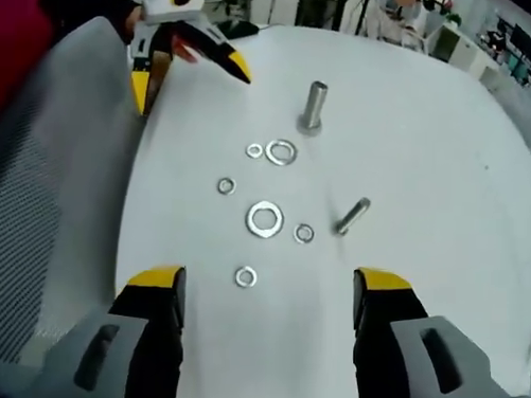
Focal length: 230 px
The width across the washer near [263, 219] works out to 3.4 cm.
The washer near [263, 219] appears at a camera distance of 20.5 cm.
